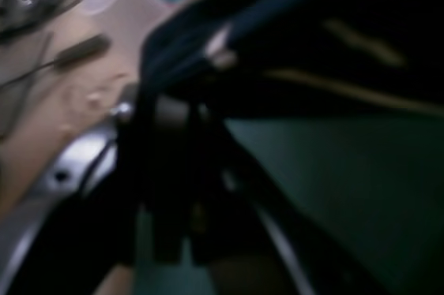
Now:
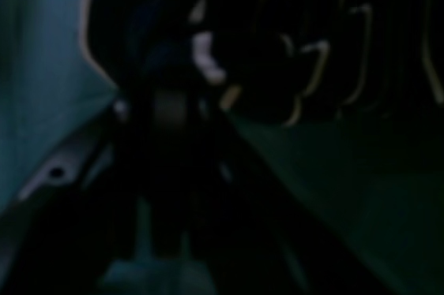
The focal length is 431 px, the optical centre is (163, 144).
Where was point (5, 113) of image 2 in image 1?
out of view
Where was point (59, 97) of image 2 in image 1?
out of view
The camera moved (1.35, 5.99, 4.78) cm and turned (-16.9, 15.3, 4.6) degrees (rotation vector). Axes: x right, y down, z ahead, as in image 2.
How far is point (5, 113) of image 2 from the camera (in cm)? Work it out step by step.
Match in image 1: out of view, so can't triangulate
Depth ≈ 31.8 cm
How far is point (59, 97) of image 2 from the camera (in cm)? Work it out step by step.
Match in image 1: out of view, so can't triangulate
Depth ≈ 30.0 cm
